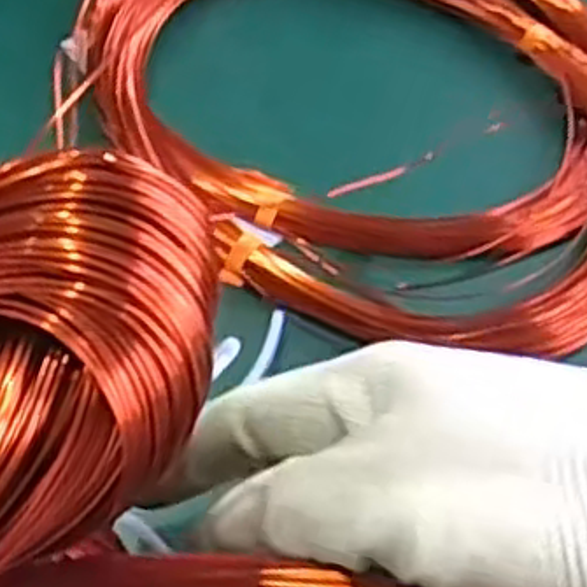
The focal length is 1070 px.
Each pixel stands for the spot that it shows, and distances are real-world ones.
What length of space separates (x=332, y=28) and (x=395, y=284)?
11.8 centimetres

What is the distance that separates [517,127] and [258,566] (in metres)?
0.227

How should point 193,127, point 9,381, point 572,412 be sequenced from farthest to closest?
point 193,127
point 572,412
point 9,381

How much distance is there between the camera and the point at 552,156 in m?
0.393

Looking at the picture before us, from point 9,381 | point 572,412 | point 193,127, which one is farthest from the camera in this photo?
point 193,127

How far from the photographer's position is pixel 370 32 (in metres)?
0.422

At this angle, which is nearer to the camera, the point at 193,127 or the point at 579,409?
the point at 579,409

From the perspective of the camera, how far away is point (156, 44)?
0.406 meters

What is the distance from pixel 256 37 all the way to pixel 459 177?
0.098 meters

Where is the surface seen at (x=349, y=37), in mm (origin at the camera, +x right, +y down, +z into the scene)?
(22, -100, 421)

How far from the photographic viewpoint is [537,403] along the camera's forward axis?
210mm

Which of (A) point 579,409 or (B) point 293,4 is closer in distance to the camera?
(A) point 579,409

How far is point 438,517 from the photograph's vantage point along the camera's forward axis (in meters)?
0.202

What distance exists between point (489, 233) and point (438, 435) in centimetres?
18.0

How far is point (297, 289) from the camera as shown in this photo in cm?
35.5

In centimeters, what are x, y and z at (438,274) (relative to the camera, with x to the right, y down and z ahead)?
(4.9, -0.7, 36.8)

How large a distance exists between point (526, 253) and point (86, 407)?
24.3cm

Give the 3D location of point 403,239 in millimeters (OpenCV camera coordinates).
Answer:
(38, -19, 377)

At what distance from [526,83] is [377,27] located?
62mm

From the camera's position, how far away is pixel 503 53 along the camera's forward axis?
0.418 meters

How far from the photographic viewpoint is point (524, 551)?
0.200 m

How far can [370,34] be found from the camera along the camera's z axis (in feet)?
1.384

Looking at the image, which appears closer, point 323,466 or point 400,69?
point 323,466
